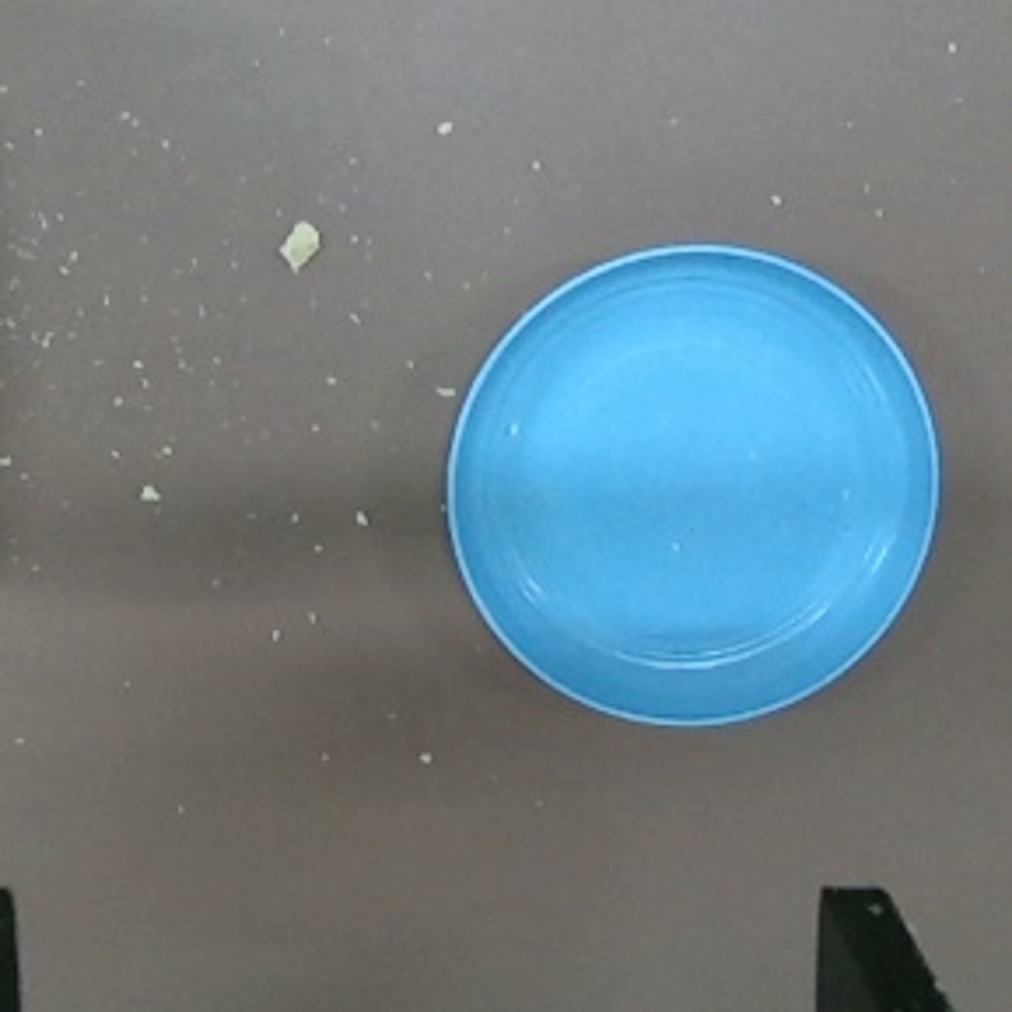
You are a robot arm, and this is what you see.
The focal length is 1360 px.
If the robot turns its camera a little to the right, does the blue plate at [695, 456] move toward the middle of the view?
=> yes
Would the blue plate at [695, 456] be on the right or left hand side of a person looking over the camera's shoulder?
=> right
